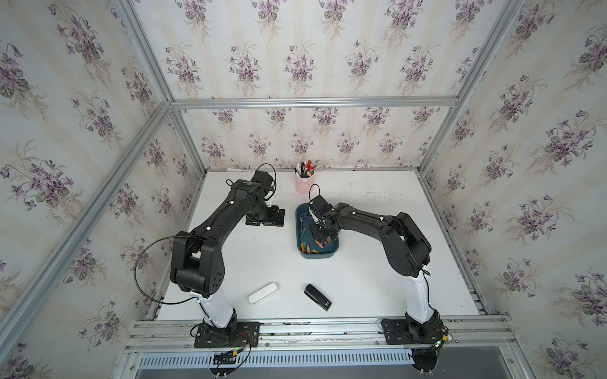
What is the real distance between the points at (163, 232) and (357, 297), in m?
0.811
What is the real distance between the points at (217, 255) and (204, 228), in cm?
6.7
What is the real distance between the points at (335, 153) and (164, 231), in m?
0.857
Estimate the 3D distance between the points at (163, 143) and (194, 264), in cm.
64.6
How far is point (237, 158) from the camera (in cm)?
121.5
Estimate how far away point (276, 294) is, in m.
0.829
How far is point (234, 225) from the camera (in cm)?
56.3
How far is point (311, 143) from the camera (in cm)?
116.0
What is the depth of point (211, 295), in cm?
49.0
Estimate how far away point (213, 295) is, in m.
0.499
